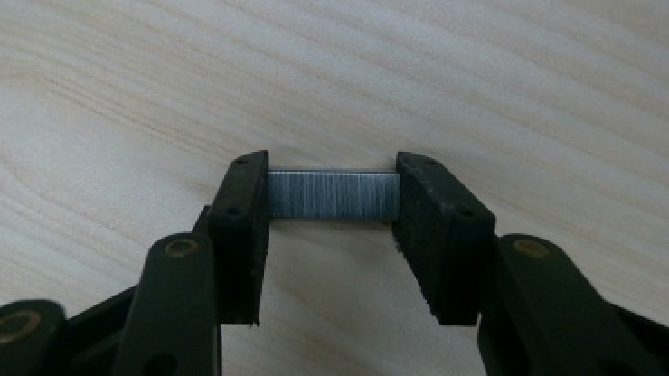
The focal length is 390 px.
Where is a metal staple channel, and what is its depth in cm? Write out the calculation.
Pixel: (315, 194)
Endpoints: (333, 217), (334, 170)
Apparent size = √((334 - 333)² + (217 - 170)²) = 47 px
Actual size ≈ 1.1 cm
Depth = focal length · actual size / apparent size = 390 · 1.1 / 47 = 9.1 cm
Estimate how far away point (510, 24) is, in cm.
10.8
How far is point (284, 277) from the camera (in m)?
0.112
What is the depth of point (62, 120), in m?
0.112
